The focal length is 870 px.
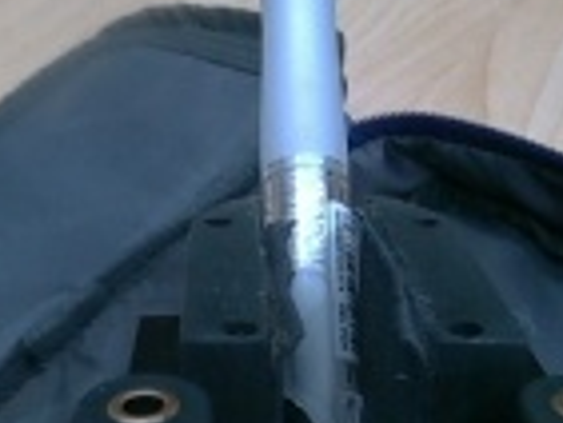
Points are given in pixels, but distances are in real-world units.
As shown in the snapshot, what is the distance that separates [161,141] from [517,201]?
94mm

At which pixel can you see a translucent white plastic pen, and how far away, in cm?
(301, 121), 12.3 cm

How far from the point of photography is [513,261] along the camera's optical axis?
235mm

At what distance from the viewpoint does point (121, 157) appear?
0.735ft

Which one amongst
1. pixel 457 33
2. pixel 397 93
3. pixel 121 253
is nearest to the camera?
pixel 121 253

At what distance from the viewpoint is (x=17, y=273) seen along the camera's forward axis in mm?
199

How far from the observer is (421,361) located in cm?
7.9

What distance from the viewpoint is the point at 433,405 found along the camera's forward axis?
0.078 m

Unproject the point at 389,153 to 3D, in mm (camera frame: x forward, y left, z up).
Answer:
(235, -28, 15)

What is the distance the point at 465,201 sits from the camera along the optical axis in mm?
244

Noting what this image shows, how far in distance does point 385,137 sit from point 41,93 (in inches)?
4.11

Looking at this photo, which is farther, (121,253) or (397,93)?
(397,93)

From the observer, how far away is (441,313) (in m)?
0.082

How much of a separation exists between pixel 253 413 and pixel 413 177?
16.8 centimetres

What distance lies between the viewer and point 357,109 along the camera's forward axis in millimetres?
284

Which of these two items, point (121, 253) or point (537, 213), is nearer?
point (121, 253)

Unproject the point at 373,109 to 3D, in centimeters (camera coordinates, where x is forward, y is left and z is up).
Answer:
(28.5, -2.9, 3.3)

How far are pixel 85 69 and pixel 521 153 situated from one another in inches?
5.10
